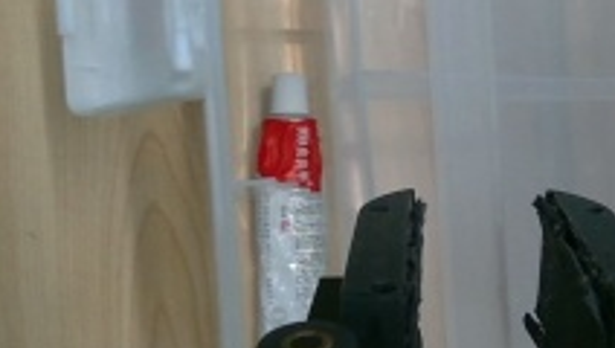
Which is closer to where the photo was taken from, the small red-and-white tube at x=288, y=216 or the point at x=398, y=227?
the point at x=398, y=227

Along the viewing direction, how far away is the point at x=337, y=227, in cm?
27.3 centimetres

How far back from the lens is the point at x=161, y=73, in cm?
18.2 centimetres

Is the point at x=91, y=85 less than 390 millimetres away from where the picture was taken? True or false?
true

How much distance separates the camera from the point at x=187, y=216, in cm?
26.1 centimetres

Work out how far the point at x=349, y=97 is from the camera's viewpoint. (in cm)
27.9 centimetres

